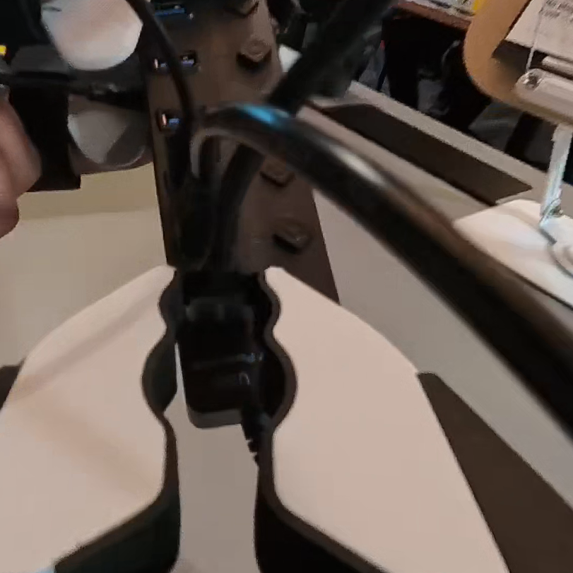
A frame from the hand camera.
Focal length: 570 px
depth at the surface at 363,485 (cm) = 8
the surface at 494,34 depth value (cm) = 47
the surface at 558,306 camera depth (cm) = 47
